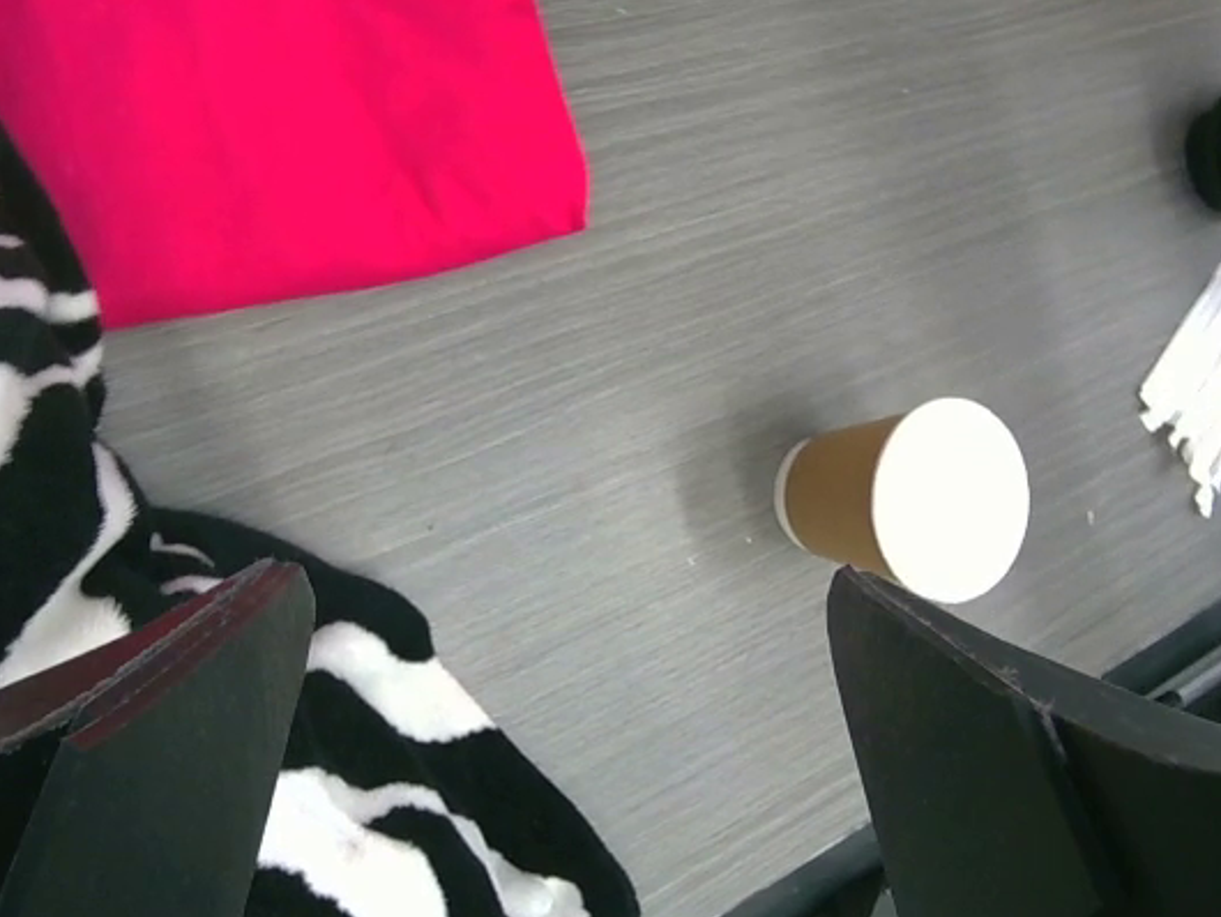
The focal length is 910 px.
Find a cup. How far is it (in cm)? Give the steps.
Position in the image: (915, 498)
Opposite edges: (805, 442), (1023, 529)
Size in the image = √((1023 − 805)² + (529 − 442)²) = 235 px
Real size ≈ 10.5 cm
Depth = focal length × real size ÷ size in the image = 910 × 10.5 ÷ 235 = 40.7 cm
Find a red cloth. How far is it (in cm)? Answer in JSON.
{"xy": [259, 107], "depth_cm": 34.3}
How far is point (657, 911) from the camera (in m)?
0.436
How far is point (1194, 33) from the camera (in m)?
0.599
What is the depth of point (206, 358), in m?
0.356
